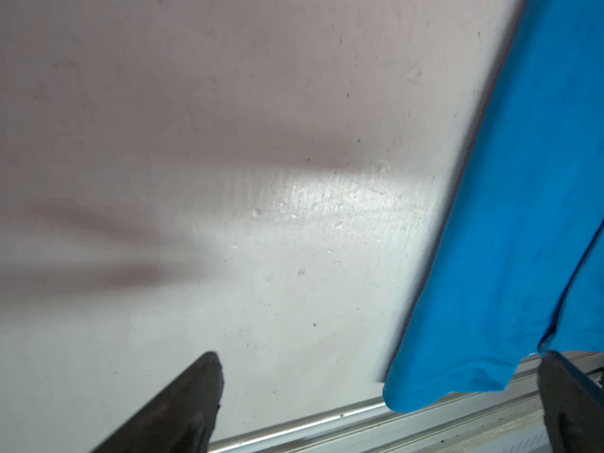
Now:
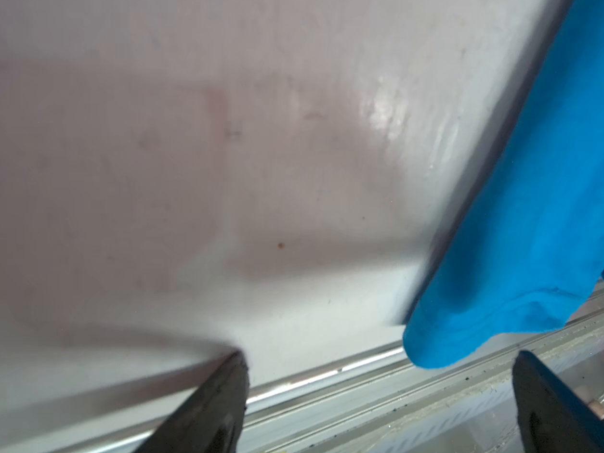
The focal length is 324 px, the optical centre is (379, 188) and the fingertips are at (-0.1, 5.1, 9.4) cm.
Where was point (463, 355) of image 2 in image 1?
[424, 404]
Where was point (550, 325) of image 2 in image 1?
[493, 386]
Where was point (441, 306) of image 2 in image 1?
[404, 363]
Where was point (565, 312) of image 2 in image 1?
[503, 377]
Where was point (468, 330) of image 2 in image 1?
[425, 383]
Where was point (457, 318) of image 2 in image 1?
[415, 372]
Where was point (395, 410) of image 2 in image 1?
out of view
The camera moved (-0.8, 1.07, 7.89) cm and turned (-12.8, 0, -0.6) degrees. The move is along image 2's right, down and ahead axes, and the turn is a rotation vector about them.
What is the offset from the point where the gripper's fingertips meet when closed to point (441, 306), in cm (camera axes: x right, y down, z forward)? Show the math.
Same point in image 1: (404, 363)
Lens distortion: small
Without the rotation = (404, 363) rotated by (12.8, 0, 0.6) degrees = (401, 279)
Disparity in x = 401 − 441 = -40 px
Pixels from centre = 401 − 379 = 22 px
Depth = (focal length × move right − pixels from centre × move ahead) ÷ disparity = (324 × (-0.8) − 22 × 7.89) ÷ (-40) = (-259.2 − 173.58) ÷ (-40) = -432.78 ÷ (-40) = 10.8 cm
Right of the camera ≈ 2.1 cm
Down from the camera ≈ 3.7 cm
Offset = (right, down, depth) − fingertips = (2.1, 3.7, 10.8) − (-0.1, 5.1, 9.4) = (2.2, -1.4, 1.4) cm
Would the fingertips close on that exact spot? no
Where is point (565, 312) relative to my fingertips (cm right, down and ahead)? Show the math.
Same point in image 1: (503, 377)
Lens distortion: small
Without the rotation = (503, 377) rotated by (12.8, 0, 0.6) degrees = (490, 291)
Disparity in x = 490 − 565 = -75 px
Pixels from centre = 490 − 379 = 111 px
Depth = (focal length × move right − pixels from centre × move ahead) ÷ disparity = (324 × (-0.8) − 111 × 7.89) ÷ (-75) = (-259.2 − 875.79) ÷ (-75) = -1134.99 ÷ (-75) = 15.1 cm
Right of the camera ≈ 8.6 cm
Down from the camera ≈ 5.5 cm
Offset = (right, down, depth) − fingertips = (8.6, 5.5, 15.1) − (-0.1, 5.1, 9.4) = (8.7, 0.4, 5.7) cm
Would the fingertips close on that exact spot? no
